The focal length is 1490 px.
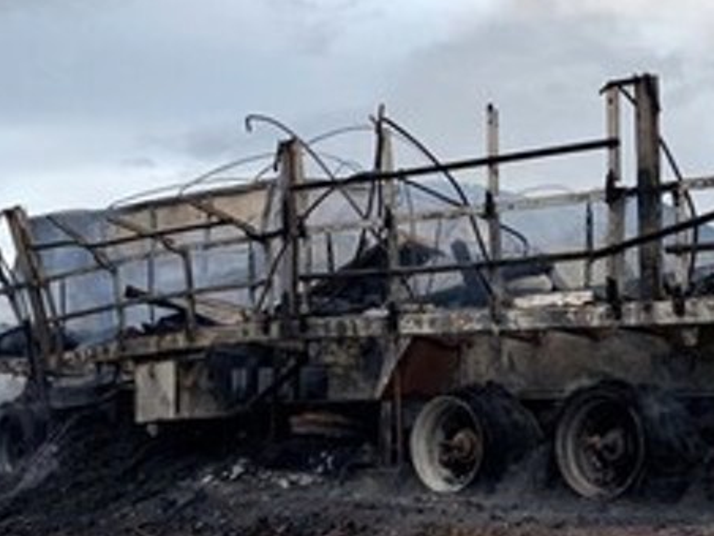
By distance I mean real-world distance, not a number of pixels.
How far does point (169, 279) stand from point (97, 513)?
3284 millimetres

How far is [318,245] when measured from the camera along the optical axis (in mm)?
13167

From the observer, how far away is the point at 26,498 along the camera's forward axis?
1350 cm

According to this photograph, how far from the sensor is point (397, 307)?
37.6ft

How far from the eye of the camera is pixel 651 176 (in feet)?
32.8

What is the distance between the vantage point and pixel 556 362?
1099 cm

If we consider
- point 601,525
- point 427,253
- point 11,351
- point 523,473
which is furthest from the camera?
point 11,351

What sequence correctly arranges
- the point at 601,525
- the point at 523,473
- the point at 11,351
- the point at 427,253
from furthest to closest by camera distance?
the point at 11,351
the point at 427,253
the point at 523,473
the point at 601,525

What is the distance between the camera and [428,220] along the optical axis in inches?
516

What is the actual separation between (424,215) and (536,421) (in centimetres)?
202

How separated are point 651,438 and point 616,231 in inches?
56.8

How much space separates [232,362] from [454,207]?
2.38 m

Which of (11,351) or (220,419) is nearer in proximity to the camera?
(220,419)

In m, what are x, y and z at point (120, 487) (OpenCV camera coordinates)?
(-2.08, 1.93, 13.10)

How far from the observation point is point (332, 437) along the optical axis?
41.6ft

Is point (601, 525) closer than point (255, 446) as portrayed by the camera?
Yes

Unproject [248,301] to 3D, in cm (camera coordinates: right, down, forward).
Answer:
(-97, 30, 1340)

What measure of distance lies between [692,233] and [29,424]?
24.2ft

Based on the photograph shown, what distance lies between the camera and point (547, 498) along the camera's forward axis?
10.4m

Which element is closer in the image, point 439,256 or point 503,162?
point 503,162

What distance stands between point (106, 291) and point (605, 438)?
21.6 feet

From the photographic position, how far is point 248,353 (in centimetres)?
1296

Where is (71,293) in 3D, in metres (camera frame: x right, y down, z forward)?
(-2.99, 0.27, 15.64)
